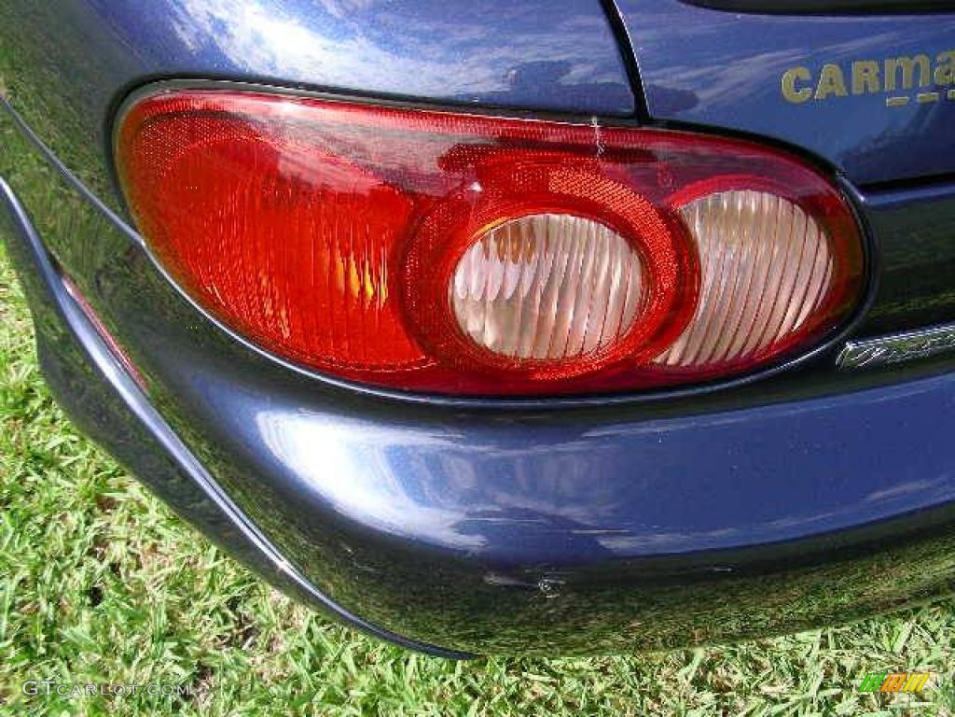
### Judging by the image, how wide do you think the clear reverse light lens near <548, 287> is? Give it in centimeters.
9.8 centimetres

### Next, the distance between the red taillight lens near <489, 245> and the clear reverse light lens near <548, 287>. Give it in centimeters.
3.7 centimetres

### how long is the thing, the red taillight lens near <489, 245>
Give it in centimeters.
37.8 centimetres

### What is the depth value of the clear reverse light lens near <548, 287>? Give it in centimeters.
83.7 centimetres

